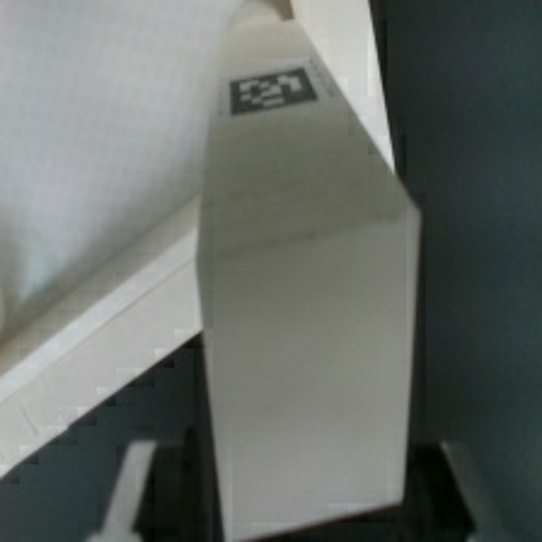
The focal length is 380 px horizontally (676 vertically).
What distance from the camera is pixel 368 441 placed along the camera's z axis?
62 millimetres

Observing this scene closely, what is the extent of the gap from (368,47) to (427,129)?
55 mm

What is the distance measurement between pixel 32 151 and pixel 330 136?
0.541ft

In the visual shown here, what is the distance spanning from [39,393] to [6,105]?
0.252 feet

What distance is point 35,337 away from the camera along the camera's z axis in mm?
189

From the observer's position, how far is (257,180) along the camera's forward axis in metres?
0.063

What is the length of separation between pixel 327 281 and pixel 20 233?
191 mm

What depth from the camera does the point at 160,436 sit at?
0.231 metres

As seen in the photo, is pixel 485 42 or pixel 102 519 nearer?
pixel 485 42

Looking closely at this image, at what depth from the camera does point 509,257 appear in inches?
8.26

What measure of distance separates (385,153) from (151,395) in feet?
0.494

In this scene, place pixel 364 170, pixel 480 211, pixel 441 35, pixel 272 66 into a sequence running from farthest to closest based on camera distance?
1. pixel 480 211
2. pixel 441 35
3. pixel 272 66
4. pixel 364 170

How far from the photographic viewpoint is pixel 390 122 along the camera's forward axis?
186 mm

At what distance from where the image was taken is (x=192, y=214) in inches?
7.01

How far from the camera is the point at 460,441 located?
0.799 ft

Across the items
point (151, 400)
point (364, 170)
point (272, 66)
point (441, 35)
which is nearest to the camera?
point (364, 170)

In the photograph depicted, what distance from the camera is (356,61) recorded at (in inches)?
5.96

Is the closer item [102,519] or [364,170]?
[364,170]

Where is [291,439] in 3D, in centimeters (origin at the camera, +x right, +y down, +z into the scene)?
(0.3, 1.5, 6.0)

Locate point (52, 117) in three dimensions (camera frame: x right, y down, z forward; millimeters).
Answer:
(-102, -39, 176)

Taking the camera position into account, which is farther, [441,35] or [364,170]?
[441,35]

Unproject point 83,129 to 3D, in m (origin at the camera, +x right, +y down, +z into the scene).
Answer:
(-0.089, -0.036, 0.178)

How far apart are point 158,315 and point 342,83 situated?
10.0 centimetres
